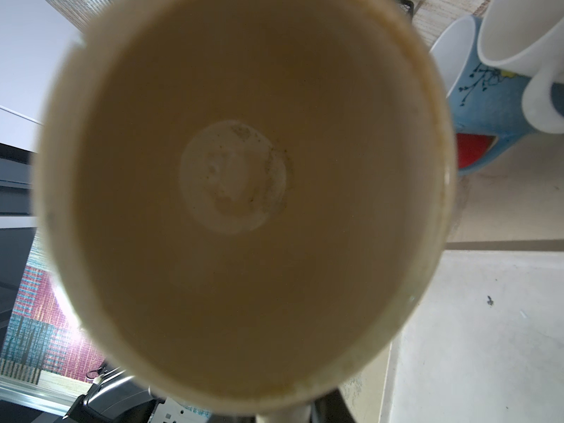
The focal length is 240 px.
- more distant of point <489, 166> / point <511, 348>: Point <489, 166>.
